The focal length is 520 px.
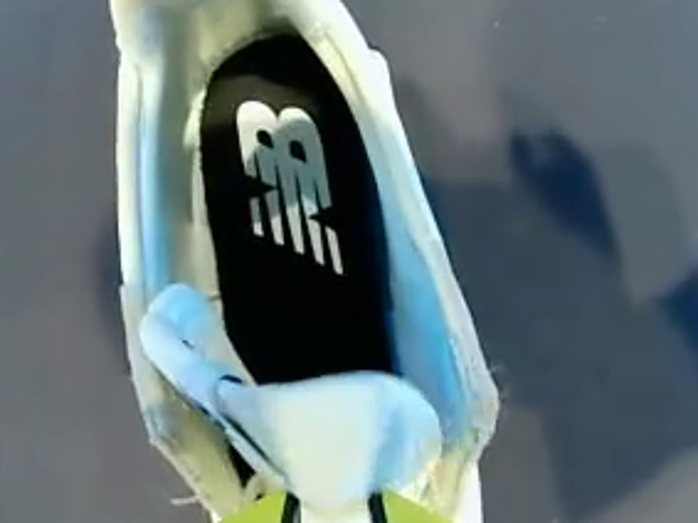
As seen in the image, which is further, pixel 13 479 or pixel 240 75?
pixel 13 479

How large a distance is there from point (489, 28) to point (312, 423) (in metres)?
0.182

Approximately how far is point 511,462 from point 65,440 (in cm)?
20.8

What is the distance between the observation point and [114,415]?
209 millimetres

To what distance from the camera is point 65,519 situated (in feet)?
0.693

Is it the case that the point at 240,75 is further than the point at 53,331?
No

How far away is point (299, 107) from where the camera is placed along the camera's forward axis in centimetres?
16.2

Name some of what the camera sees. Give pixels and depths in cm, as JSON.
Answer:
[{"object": "black insole", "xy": [279, 198], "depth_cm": 16.8}, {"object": "shoe tongue", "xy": [334, 430], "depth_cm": 10.6}]

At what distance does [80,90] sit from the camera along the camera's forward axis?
0.202m

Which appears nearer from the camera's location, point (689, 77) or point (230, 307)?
point (230, 307)

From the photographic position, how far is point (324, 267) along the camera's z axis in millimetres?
168

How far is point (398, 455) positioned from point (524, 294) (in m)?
0.124

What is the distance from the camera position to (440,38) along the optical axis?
8.09 inches

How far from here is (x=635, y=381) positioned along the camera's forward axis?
0.214 metres

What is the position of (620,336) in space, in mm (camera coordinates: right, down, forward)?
(124, 33, 213)

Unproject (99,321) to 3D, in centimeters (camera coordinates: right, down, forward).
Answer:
(-10.8, 2.5, 20.7)

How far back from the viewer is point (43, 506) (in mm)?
211

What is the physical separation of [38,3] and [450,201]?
0.713ft
